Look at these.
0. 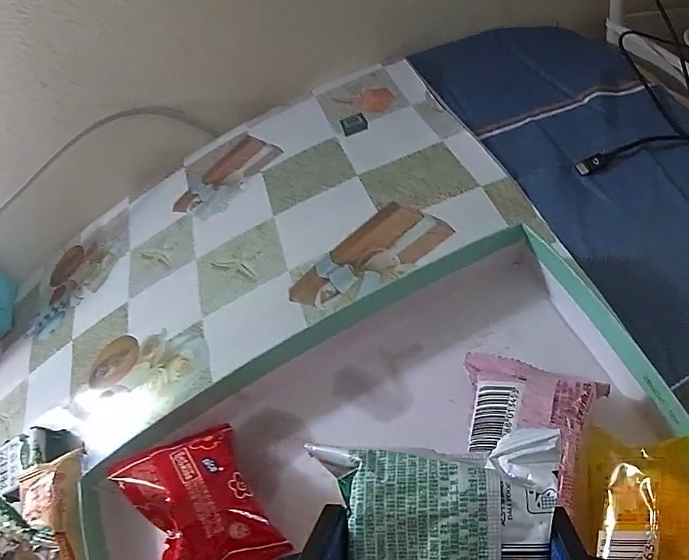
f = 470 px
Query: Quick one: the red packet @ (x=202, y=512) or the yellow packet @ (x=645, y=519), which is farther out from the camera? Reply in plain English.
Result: The red packet is deeper.
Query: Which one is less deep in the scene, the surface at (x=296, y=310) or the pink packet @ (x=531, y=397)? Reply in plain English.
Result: The pink packet @ (x=531, y=397), I think.
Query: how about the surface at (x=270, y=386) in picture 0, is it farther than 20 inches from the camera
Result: Nope.
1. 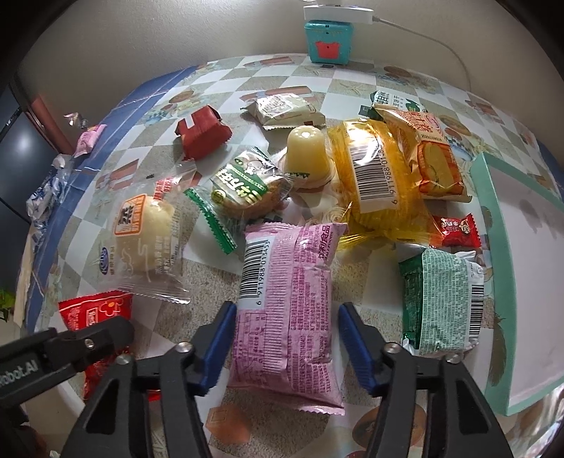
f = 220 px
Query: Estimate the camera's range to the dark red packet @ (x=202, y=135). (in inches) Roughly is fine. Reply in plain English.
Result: It's roughly 7 inches from the lens.
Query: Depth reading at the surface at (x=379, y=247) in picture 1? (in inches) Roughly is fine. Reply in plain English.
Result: That's 5 inches.
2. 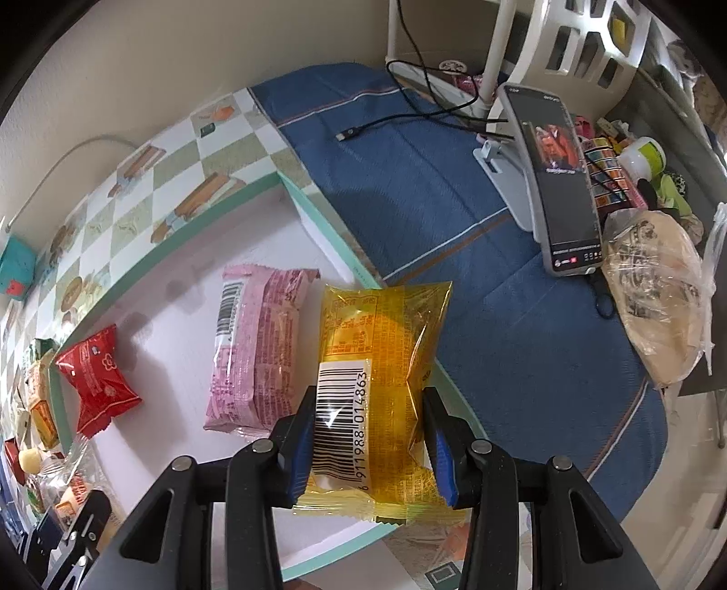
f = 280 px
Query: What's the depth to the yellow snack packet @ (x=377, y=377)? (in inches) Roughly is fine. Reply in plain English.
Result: Roughly 4 inches.
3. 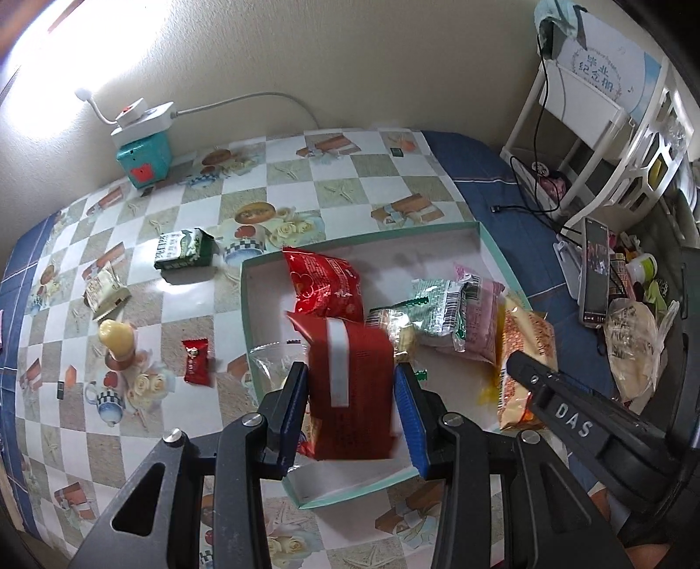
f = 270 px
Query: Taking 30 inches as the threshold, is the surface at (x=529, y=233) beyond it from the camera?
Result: Nope.
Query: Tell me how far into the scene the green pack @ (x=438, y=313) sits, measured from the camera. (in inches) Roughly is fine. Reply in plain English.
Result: About 9 inches.
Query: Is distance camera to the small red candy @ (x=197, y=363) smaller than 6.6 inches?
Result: Nope.
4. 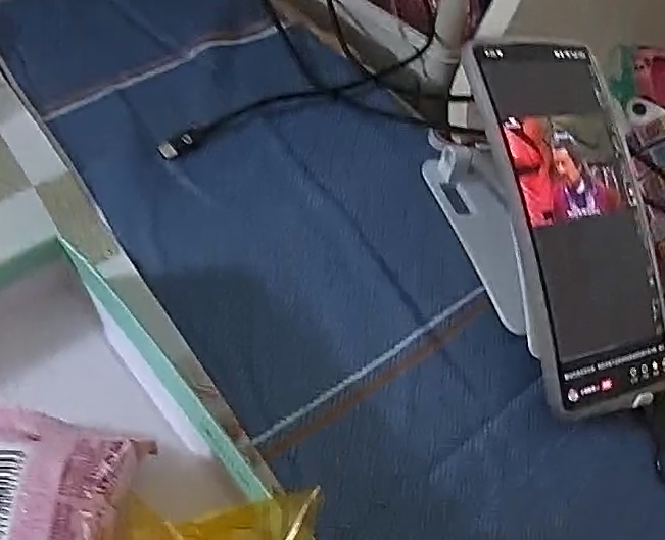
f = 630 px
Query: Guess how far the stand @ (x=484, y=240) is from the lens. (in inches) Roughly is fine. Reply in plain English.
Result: The stand @ (x=484, y=240) sits about 12 inches away.
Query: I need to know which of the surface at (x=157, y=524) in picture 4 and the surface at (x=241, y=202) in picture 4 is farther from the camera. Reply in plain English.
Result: Looks like the surface at (x=241, y=202) in picture 4.
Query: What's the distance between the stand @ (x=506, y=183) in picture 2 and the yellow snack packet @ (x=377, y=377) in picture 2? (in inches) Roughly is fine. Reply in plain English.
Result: ~9 inches
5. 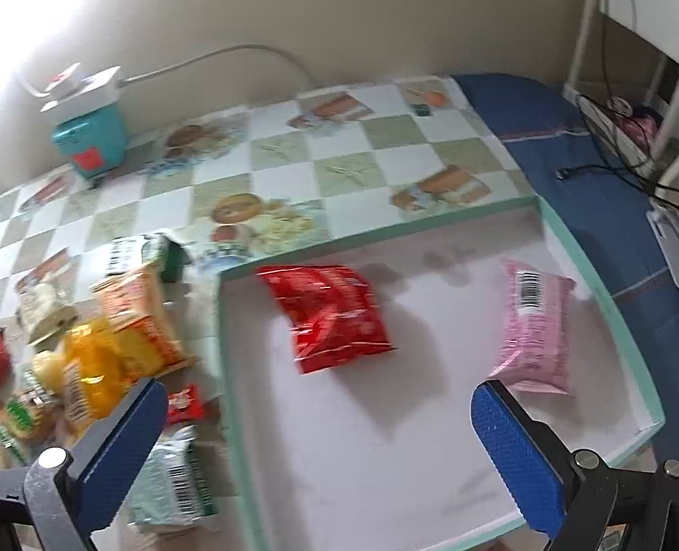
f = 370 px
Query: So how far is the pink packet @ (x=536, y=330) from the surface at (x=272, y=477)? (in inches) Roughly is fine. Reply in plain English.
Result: My estimate is 8 inches.
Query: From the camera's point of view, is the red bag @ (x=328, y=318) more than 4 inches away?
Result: Yep.
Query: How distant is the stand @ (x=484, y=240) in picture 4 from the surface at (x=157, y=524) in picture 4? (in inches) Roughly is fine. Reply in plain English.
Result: About 8 inches, straight-line.
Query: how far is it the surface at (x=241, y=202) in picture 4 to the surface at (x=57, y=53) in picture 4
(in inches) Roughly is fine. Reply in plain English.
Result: Looks like 7 inches.
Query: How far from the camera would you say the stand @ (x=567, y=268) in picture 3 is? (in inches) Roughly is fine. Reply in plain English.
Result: Estimated at 13 inches.
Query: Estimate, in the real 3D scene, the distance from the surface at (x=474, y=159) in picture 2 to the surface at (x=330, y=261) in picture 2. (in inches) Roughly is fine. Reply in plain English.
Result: approx 7 inches
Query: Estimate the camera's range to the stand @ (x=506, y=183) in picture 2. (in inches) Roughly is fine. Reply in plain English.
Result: It's 8 inches away.
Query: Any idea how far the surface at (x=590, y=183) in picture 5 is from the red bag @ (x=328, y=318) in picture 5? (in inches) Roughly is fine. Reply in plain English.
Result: approx 14 inches
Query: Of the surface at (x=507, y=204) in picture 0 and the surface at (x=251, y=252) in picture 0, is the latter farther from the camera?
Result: Yep.
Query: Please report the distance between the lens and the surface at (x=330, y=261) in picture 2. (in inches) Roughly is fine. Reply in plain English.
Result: 7 inches.
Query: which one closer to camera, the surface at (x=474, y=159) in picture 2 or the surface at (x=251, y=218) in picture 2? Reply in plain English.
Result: The surface at (x=251, y=218) in picture 2 is the nearer one.
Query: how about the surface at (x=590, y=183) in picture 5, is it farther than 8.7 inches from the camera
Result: Yep.
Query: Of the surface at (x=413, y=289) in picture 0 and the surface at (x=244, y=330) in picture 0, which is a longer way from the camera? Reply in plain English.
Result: The surface at (x=244, y=330) in picture 0, it's more distant.
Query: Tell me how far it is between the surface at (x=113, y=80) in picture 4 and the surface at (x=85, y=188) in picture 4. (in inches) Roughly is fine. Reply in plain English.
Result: 4 inches
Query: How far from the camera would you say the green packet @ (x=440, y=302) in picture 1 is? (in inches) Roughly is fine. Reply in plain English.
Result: About 4 inches.
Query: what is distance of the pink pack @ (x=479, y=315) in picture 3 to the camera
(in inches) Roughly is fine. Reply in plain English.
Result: Looks like 9 inches.
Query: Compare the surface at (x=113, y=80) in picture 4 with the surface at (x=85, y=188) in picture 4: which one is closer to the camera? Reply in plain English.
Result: It's the surface at (x=85, y=188) in picture 4.
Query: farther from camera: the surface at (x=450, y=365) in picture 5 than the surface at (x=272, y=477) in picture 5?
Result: Yep.
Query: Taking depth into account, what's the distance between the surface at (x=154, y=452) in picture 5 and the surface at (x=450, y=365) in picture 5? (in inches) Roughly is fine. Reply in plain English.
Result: Looks like 8 inches.
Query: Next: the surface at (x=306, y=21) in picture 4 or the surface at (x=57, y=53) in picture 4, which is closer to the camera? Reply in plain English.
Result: The surface at (x=57, y=53) in picture 4 is closer to the camera.
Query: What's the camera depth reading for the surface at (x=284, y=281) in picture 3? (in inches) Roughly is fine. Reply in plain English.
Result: I'd estimate 11 inches.
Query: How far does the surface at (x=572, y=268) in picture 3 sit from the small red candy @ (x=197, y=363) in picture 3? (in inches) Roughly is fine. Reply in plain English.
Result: My estimate is 21 inches.
